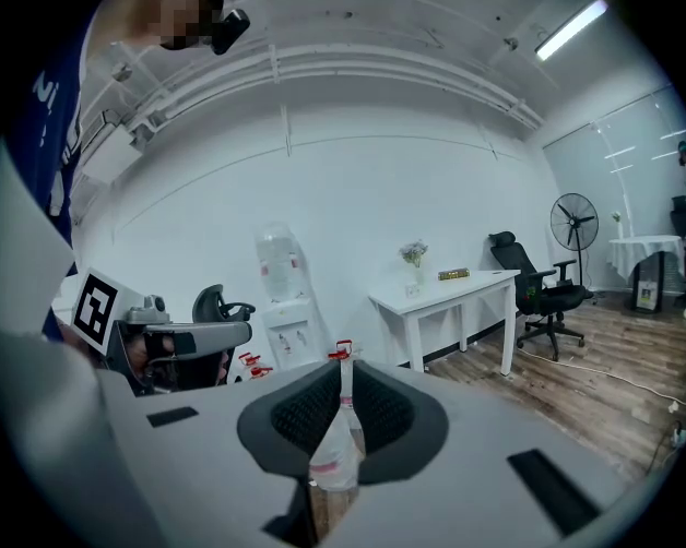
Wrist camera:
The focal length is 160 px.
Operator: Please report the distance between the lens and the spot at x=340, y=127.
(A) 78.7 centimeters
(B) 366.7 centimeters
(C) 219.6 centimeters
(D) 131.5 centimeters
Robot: D
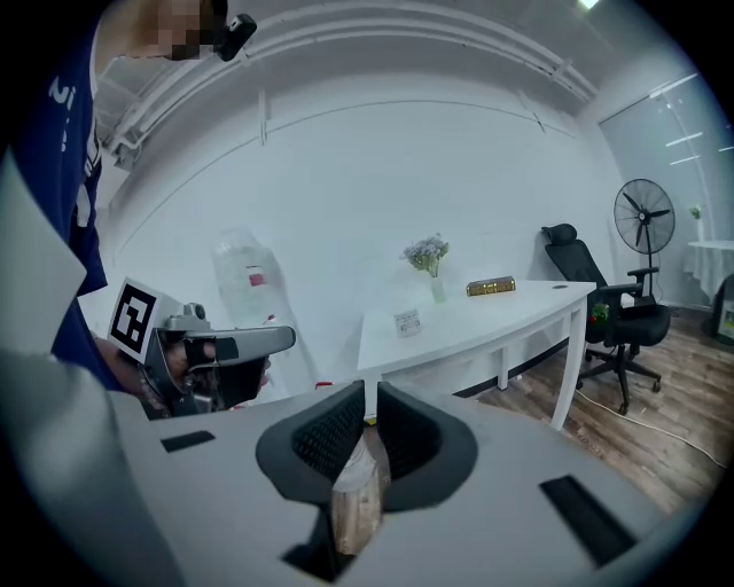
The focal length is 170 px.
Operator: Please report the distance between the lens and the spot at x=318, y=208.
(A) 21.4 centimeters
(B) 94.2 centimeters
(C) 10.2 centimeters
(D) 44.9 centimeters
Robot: B
